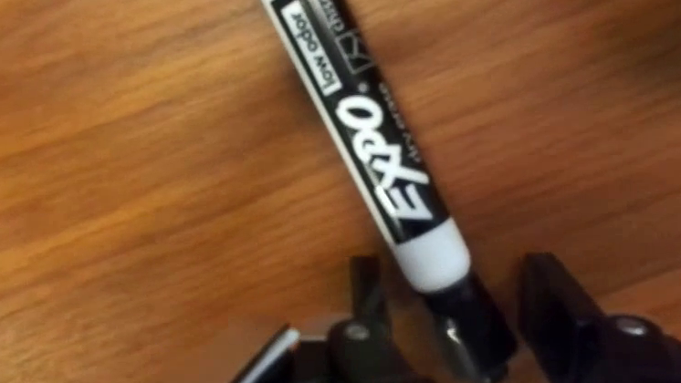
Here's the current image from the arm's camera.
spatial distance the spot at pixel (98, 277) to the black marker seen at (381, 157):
8.8 cm.
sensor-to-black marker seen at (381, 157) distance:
15.6 cm.
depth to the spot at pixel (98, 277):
18.6 cm.
